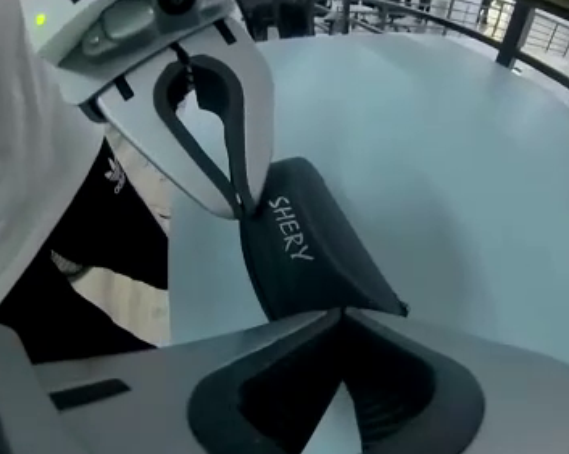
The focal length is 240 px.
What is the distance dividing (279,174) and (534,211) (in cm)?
26.1

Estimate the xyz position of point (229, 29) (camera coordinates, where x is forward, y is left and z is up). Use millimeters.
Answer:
(114, 37, 109)

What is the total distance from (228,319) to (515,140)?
40.9 centimetres

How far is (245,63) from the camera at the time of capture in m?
0.120

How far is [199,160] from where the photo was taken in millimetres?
127

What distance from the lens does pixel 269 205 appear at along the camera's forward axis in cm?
14.8

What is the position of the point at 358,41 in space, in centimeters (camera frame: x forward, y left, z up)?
(52.0, -17.8, 50.3)

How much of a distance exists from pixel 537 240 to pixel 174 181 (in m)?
0.297

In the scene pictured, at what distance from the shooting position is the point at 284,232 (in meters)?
0.142

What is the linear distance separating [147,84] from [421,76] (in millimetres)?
470

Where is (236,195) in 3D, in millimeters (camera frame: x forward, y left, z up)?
(136, 27, 17)

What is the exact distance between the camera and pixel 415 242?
182mm

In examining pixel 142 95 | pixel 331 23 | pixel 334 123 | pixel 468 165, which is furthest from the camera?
pixel 331 23

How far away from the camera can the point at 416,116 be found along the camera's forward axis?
281 millimetres

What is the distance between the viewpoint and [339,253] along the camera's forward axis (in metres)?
0.134

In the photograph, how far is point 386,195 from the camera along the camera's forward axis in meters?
0.213

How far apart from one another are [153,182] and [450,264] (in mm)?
1622

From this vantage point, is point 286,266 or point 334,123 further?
point 334,123

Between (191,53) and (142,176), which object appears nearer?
(191,53)

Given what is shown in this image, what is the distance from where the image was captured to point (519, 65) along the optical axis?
16.46 inches

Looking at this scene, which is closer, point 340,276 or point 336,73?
point 340,276

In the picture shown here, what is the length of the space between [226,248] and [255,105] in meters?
0.117

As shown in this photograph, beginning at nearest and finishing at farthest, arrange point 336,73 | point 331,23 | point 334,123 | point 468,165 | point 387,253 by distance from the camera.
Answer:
point 387,253 < point 468,165 < point 334,123 < point 336,73 < point 331,23
